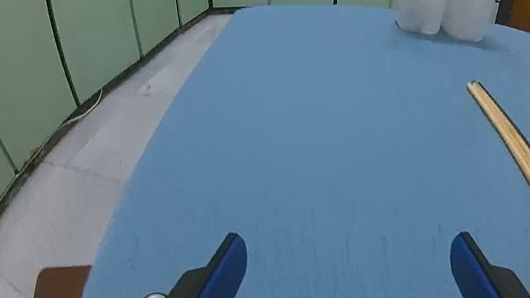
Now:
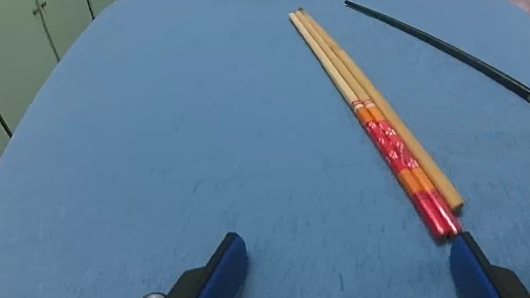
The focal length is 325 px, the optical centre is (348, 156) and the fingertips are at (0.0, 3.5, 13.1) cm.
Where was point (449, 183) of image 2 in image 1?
out of view
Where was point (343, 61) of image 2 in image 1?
[520, 144]
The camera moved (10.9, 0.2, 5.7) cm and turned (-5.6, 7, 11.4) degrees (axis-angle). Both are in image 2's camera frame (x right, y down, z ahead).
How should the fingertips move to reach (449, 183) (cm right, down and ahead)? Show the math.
Same point in image 1: out of view, so can't triangulate
Depth ≈ 13.8 cm
Right of the camera = (x − centre x) × depth / focal length = (449 − 348) × 13.8 / 325 = 4.3 cm
Down from the camera = (y − centre y) × depth / focal length = (183 − 156) × 13.8 / 325 = 1.1 cm
From the fingertips = (right, down, depth) − fingertips = (4.3, 1.1, 13.8) − (0.0, 3.5, 13.1) = (4.3, -2.4, 0.7) cm
Is that point where the fingertips would close? no
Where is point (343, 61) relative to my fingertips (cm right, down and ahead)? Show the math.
Same point in image 1: (520, 144)
Lens distortion: too large to triangulate
Depth ≈ 20.9 cm
Right of the camera = (x − centre x) × depth / focal length = (343 − 348) × 20.9 / 325 = -0.3 cm
Down from the camera = (y − centre y) × depth / focal length = (61 − 156) × 20.9 / 325 = -6.1 cm
From the fingertips = (right, down, depth) − fingertips = (-0.3, -6.1, 20.9) − (0.0, 3.5, 13.1) = (-0.3, -9.6, 7.8) cm
Is that point where the fingertips would close? no
